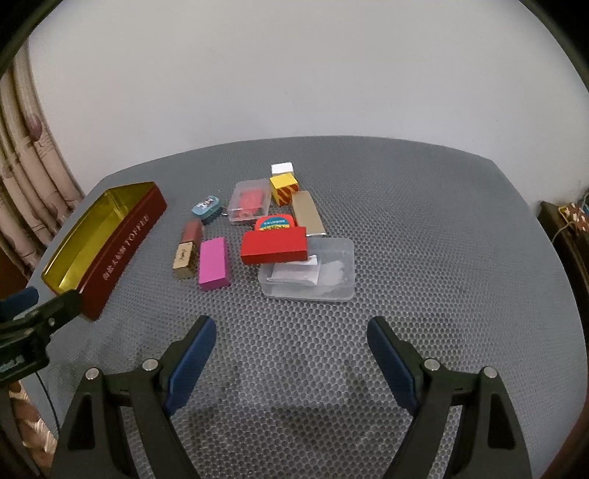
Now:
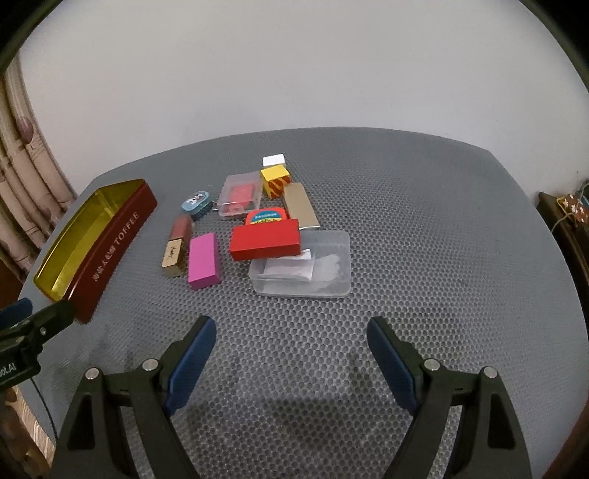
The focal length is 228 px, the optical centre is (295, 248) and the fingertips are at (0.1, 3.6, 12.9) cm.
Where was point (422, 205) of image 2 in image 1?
[424, 215]
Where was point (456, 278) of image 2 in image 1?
[454, 284]
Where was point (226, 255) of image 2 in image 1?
[236, 259]
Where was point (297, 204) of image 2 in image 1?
[305, 212]
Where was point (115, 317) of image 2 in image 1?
[123, 316]
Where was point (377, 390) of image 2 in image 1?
[376, 389]
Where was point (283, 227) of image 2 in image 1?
[291, 234]
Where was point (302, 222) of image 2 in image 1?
[309, 229]
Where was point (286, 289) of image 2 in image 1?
[293, 292]
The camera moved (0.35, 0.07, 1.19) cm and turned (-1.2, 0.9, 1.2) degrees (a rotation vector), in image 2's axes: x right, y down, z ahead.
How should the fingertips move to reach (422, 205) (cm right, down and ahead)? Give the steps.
Same point in image 1: (424, 215)
Lens distortion: too large to triangulate
Depth ~ 25.9 cm
Right of the camera ~ 16.6 cm
Down from the camera ~ -5.6 cm
Offset = (right, down, depth) - fingertips = (16.6, -5.6, 25.9) - (0.1, 3.6, 12.9) = (16.5, -9.2, 13.0) cm
Between the fingers? no
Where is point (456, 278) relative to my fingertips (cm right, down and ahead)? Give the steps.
Same point in image 1: (454, 284)
Lens distortion: too large to triangulate
Depth ~ 19.1 cm
Right of the camera ~ 16.7 cm
Down from the camera ~ 3.0 cm
Offset = (right, down, depth) - fingertips = (16.7, 3.0, 19.1) - (0.1, 3.6, 12.9) = (16.6, -0.6, 6.2) cm
Between the fingers? no
